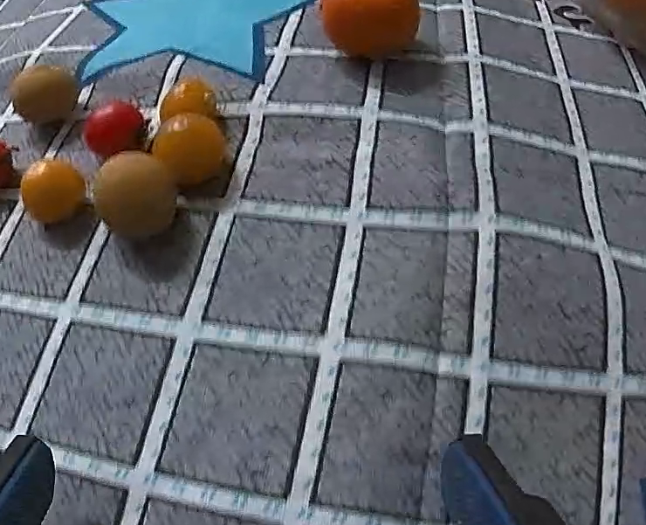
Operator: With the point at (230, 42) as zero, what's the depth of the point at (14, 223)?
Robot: Looks like -47 millimetres.
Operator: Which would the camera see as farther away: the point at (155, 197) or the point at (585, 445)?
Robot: The point at (155, 197) is the more distant one.
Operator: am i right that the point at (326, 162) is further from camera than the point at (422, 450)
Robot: yes
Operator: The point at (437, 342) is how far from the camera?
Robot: About 134 millimetres.
